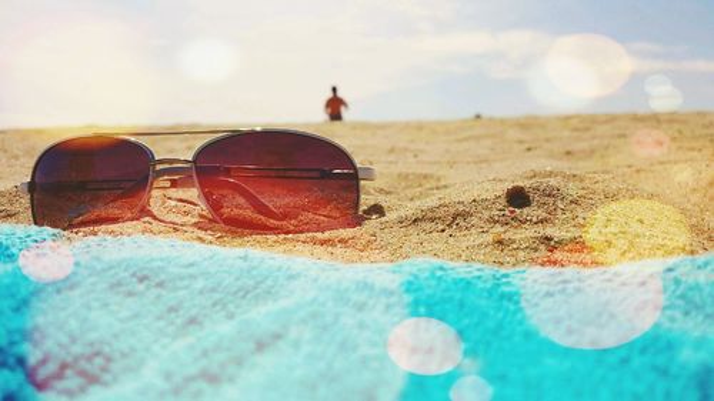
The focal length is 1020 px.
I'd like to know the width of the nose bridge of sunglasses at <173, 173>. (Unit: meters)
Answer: 0.015 meters
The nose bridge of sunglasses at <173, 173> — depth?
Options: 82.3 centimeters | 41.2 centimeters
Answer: 41.2 centimeters
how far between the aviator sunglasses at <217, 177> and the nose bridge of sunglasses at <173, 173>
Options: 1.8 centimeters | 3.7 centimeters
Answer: 1.8 centimeters
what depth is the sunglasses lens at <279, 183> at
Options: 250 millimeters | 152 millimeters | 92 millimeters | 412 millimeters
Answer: 412 millimeters
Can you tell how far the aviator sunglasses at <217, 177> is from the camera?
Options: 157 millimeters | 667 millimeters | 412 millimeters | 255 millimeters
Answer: 412 millimeters
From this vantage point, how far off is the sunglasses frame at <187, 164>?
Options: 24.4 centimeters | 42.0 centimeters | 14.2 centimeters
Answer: 42.0 centimeters
